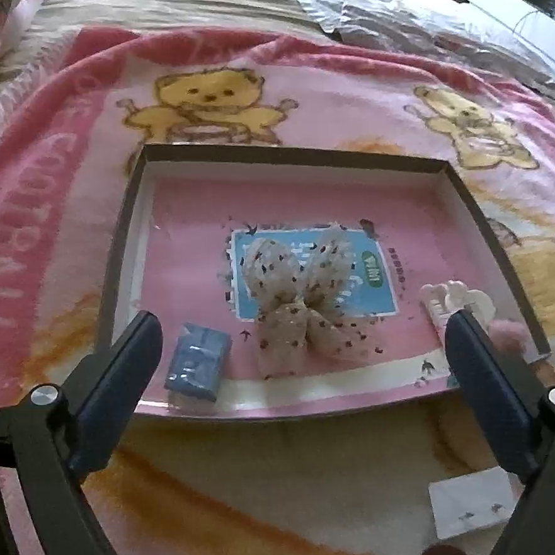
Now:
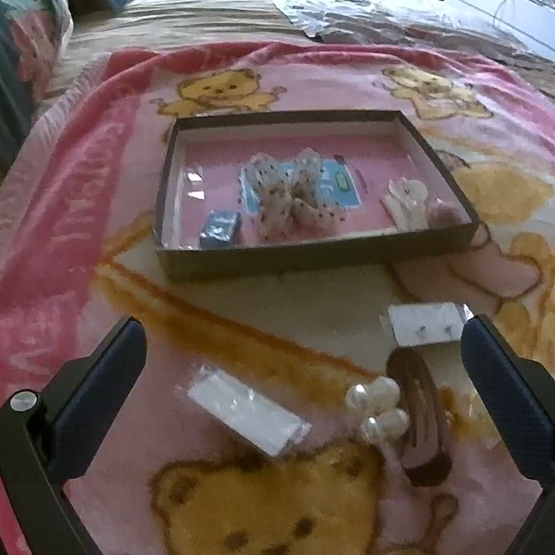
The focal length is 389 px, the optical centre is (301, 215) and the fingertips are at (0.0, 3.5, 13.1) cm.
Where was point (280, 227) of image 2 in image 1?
[289, 364]
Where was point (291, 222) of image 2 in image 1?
[304, 351]
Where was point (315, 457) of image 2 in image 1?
out of view
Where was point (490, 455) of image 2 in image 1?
out of view
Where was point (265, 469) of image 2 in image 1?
out of view
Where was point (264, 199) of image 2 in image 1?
[266, 310]
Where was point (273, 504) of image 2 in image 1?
out of view
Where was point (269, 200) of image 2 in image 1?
[275, 315]
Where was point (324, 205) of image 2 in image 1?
[351, 321]
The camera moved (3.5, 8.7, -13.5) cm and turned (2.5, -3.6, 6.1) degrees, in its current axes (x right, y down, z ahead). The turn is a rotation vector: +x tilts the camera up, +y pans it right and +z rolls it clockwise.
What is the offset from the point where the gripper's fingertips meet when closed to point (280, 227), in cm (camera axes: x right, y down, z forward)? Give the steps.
In image 1: (289, 364)
Lens distortion: small
Corrected for the turn = (289, 364) rotated by (-2.5, 3.6, -6.1) degrees = (331, 383)
Disparity in y = 383 - 227 = 156 px
Pixels from centre = 383 - 215 = 168 px
Depth = (focal length * move down - pixels from centre * move ahead) / disparity = (389 * 8.7 - 168 * (-13.5)) / 156 = (3384.3 - (-2268)) / 156 = 5652.3 / 156 = 36.2 cm
Right of the camera = (x - centre x) * depth / focal length = (280 - 301) * 36.2 / 389 = -2.0 cm
Down from the camera = (y - centre y) * depth / focal length = (227 - 215) * 36.2 / 389 = 1.1 cm
Offset = (right, down, depth) - fingertips = (-2.0, 1.1, 36.2) - (0.0, 3.5, 13.1) = (-2.0, -2.4, 23.1) cm
Between the fingers? no
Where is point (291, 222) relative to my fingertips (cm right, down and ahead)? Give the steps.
In image 1: (304, 351)
Lens distortion: small
Corrected for the turn = (304, 351) rotated by (-2.5, 3.6, -6.1) degrees = (344, 368)
Disparity in y = 368 - 222 = 146 px
Pixels from centre = 368 - 215 = 153 px
Depth = (focal length * move down - pixels from centre * move ahead) / disparity = (389 * 8.7 - 153 * (-13.5)) / 146 = (3384.3 - (-2065.5)) / 146 = 5449.8 / 146 = 37.3 cm
Right of the camera = (x - centre x) * depth / focal length = (291 - 301) * 37.3 / 389 = -1.0 cm
Down from the camera = (y - centre y) * depth / focal length = (222 - 215) * 37.3 / 389 = 0.7 cm
Offset = (right, down, depth) - fingertips = (-1.0, 0.7, 37.3) - (0.0, 3.5, 13.1) = (-1.0, -2.8, 24.2) cm
Between the fingers? no
